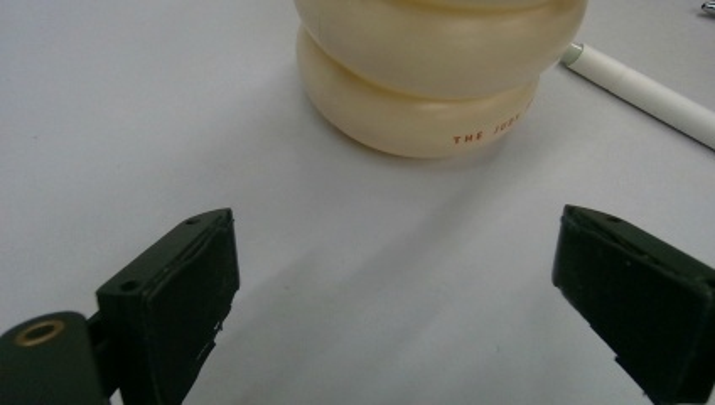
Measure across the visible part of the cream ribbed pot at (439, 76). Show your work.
Actual size ≈ 8.7 cm
Edge pixels: (301, 79), (538, 79)
Size in pixels = 538 - 301 = 237 px
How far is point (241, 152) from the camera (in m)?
0.151
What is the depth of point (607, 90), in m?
0.184
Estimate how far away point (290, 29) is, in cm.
19.1
